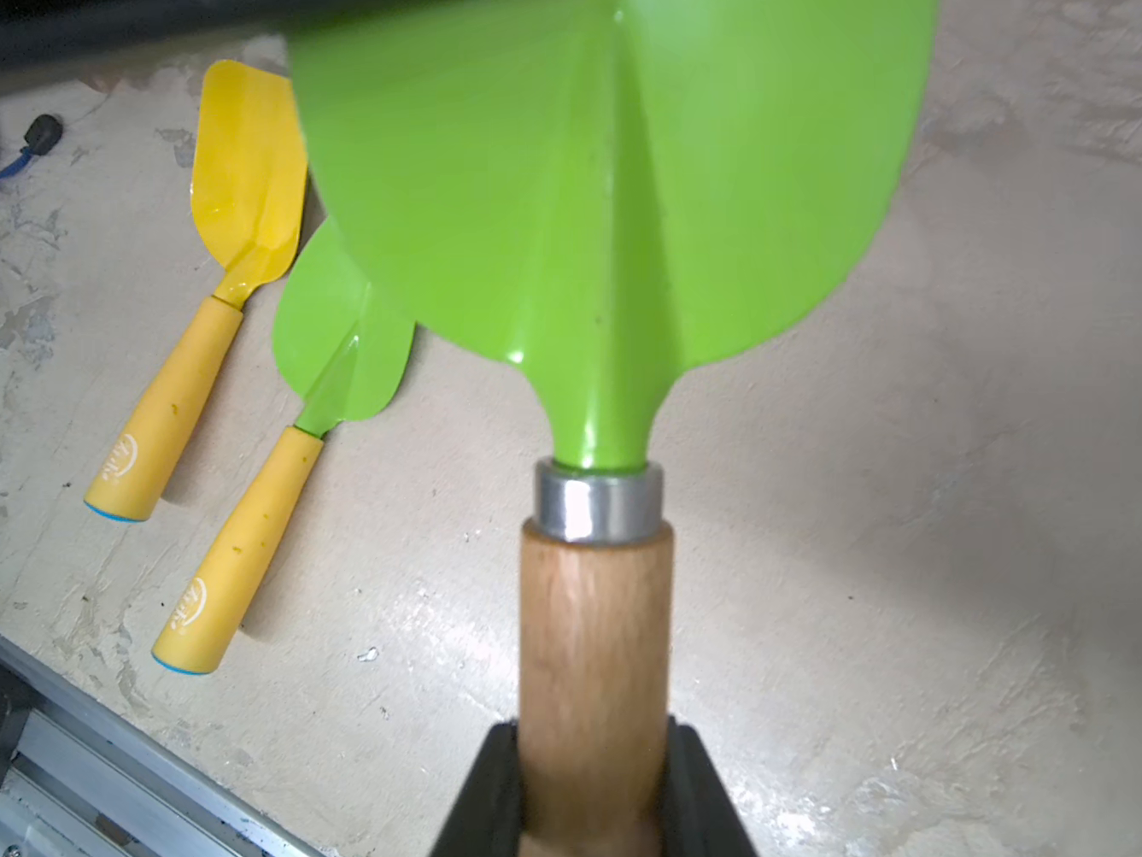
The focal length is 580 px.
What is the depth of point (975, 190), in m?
0.222
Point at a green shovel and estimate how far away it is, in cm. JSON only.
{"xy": [631, 120], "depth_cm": 6.6}
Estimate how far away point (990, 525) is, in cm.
21.1
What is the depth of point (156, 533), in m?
0.289
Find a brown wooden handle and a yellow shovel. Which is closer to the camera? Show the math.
Brown wooden handle: pixel (592, 736), depth ≈ 7.5 cm
Yellow shovel: pixel (250, 145), depth ≈ 27.6 cm
Comparison: 7.5 < 27.6
Answer: brown wooden handle
